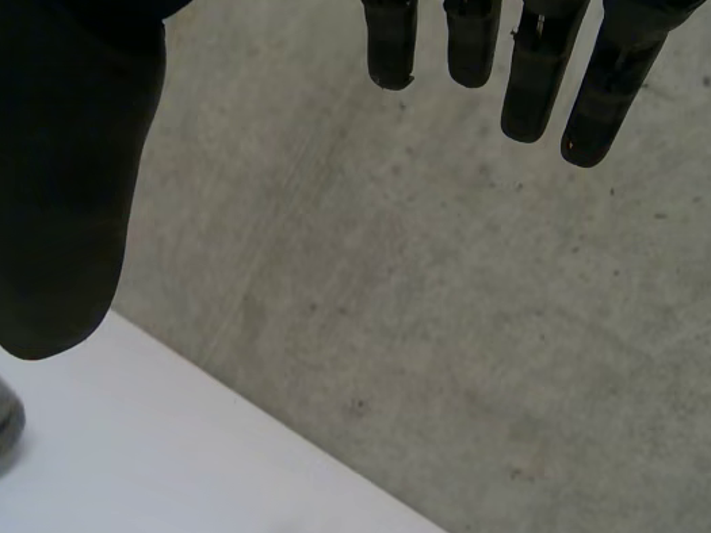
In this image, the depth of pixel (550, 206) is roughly 61.4 cm.
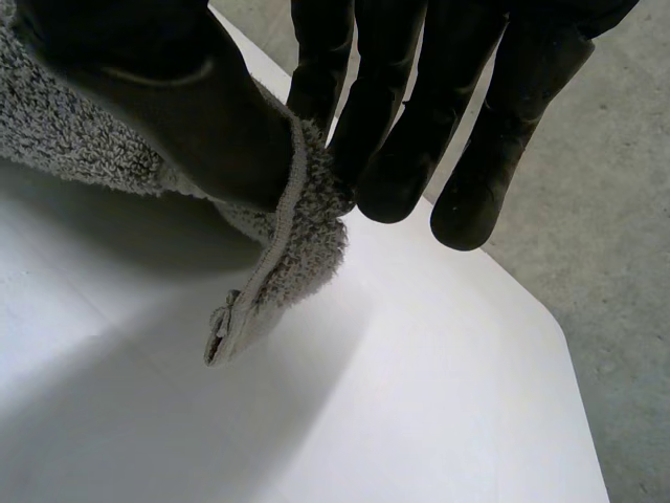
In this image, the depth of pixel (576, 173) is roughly 57.5 cm.
